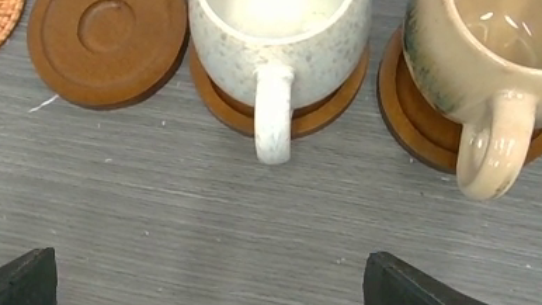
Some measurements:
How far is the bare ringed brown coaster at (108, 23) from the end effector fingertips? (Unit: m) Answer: 0.261 meters
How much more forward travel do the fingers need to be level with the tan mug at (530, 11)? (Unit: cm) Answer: 16.4 centimeters
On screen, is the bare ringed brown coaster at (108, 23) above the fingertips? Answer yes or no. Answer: yes
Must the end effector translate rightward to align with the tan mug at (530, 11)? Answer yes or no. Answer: yes
